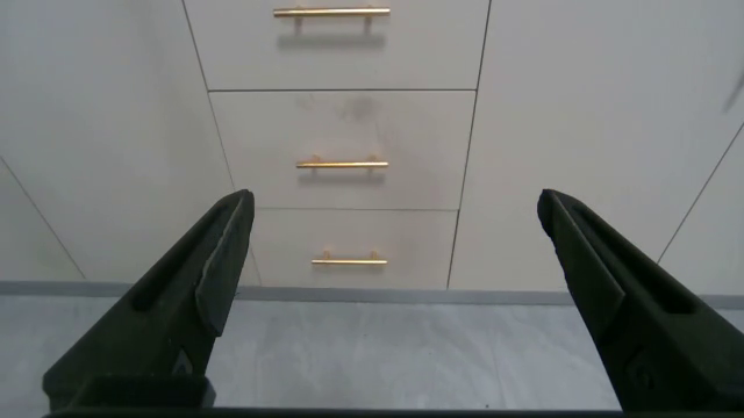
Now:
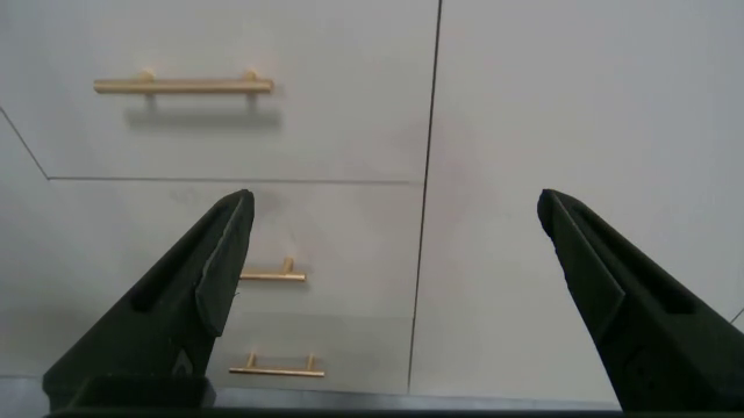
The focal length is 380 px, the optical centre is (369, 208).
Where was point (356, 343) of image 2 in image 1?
[411, 236]
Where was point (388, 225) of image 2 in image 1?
[445, 123]
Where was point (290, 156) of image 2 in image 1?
[384, 67]
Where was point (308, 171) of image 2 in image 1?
[395, 79]
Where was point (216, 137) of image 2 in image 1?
[337, 54]
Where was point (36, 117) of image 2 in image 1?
[218, 42]
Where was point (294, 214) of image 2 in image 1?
[380, 115]
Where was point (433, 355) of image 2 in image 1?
[469, 248]
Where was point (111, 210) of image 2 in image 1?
[249, 117]
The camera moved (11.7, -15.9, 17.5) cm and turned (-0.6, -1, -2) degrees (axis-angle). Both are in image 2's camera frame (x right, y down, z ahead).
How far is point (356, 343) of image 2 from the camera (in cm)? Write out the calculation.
In image 1: (411, 236)
Lens distortion: small
Without the rotation = (411, 236) rotated by (0.6, 1, 2) degrees = (417, 234)
Disparity in y = 234 - 343 = -109 px
Pixels from centre = 234 - 208 = 26 px
Depth = (focal length × move down - pixels from centre × move ahead) / disparity = (380 × (-15.9) - 26 × 17.5) / (-109) = (-6042 - 455) / (-109) = -6497 / (-109) = 59.6 cm
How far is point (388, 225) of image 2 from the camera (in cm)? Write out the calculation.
In image 1: (445, 123)
Lens distortion: small
Without the rotation = (445, 123) rotated by (0.6, 1, 2) degrees = (455, 121)
Disparity in y = 121 - 225 = -104 px
Pixels from centre = 121 - 208 = -87 px
Depth = (focal length × move down - pixels from centre × move ahead) / disparity = (380 × (-15.9) - (-87) × 17.5) / (-104) = (-6042 - (-1522.5)) / (-104) = -4519.5 / (-104) = 43.5 cm
